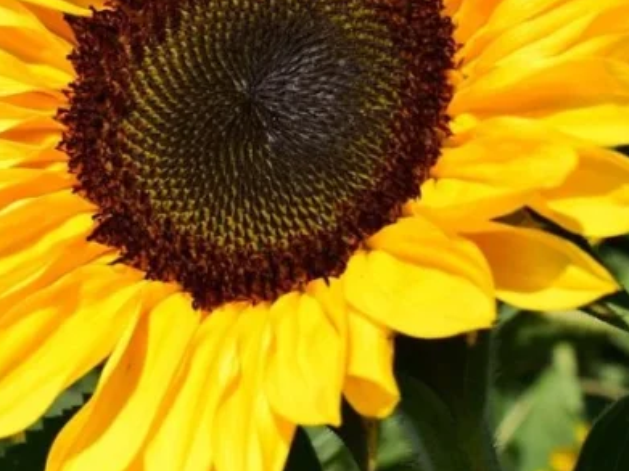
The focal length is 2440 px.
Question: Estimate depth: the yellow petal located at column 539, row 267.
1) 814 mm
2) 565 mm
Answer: 2

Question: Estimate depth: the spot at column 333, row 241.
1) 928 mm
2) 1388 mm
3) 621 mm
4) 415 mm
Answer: 3

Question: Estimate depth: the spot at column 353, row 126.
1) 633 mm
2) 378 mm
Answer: 1

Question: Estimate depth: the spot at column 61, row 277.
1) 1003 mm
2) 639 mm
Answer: 2

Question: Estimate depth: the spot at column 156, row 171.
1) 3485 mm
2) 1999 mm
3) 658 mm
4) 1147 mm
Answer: 3

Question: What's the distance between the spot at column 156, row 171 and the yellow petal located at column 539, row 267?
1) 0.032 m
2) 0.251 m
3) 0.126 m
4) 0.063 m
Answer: 3

